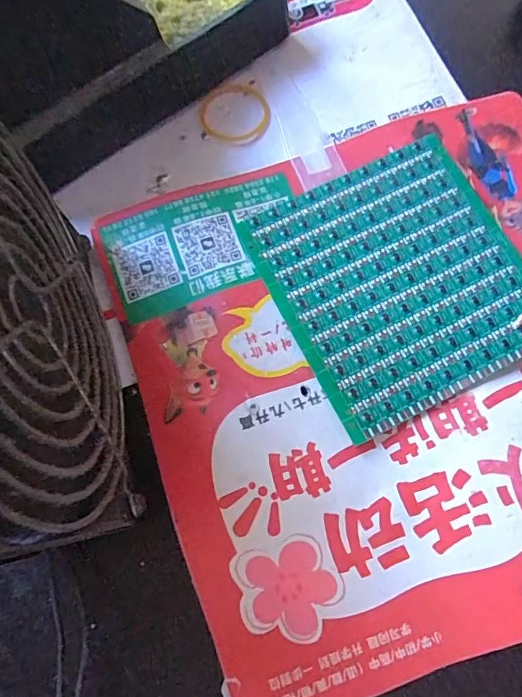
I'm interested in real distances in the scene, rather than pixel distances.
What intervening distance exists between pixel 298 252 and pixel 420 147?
0.234 ft

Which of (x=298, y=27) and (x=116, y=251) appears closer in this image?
(x=116, y=251)

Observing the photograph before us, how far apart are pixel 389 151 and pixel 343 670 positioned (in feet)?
0.65

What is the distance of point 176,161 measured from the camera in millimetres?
208

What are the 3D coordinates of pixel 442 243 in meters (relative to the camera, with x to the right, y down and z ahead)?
(0.073, -0.042, 0.180)

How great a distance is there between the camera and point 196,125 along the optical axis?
8.47 inches

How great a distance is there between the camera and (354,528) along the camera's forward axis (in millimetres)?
150

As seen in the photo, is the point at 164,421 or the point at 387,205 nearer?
the point at 164,421

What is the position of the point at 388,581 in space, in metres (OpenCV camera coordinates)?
(0.043, 0.079, 0.144)

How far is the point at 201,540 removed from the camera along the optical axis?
148 mm

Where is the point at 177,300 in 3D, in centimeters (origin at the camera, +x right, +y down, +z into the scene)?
(-3.3, -1.8, 18.2)

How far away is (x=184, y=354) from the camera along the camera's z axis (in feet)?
0.58

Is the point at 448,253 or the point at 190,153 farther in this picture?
the point at 190,153

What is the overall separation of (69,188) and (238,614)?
0.19 meters

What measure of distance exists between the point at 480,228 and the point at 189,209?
0.12 metres

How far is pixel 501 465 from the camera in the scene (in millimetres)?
149

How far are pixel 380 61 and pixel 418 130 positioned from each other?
0.05m

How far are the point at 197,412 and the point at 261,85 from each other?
156mm

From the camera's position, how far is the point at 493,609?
13.6 cm

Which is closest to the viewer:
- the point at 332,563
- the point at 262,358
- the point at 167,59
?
the point at 332,563

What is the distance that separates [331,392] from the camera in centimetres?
16.3

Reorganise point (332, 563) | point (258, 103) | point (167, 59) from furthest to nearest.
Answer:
point (258, 103) > point (167, 59) > point (332, 563)

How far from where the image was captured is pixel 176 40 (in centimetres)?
20.8
